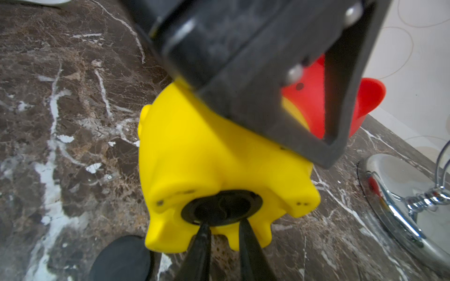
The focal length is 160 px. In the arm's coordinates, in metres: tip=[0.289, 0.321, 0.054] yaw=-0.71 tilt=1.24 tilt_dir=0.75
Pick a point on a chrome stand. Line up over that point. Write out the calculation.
Chrome stand: at (408, 201)
Where the gripper would land: (225, 229)
Gap right in the picture ≈ 0.247 m
Gap up in the picture ≈ 0.055 m
Picture right, in the arm's axes = (cos(yaw), sin(yaw)) = (cos(-0.71), sin(-0.71)) = (0.758, -0.652)
Picture up, in the arm's axes = (-sin(yaw), cos(yaw)) = (0.652, 0.758)
Move = gap right * picture right + gap up * picture up = 0.247 * (0.758, -0.652) + 0.055 * (0.652, 0.758) = (0.223, -0.119) m
New position = tip + move = (0.289, 0.321) + (0.223, -0.119) = (0.512, 0.202) m
Length of the move = sqrt(0.223^2 + (-0.119)^2) = 0.253 m
Lined up to begin with (within 0.02 m)? 0.253 >= 0.02, so no
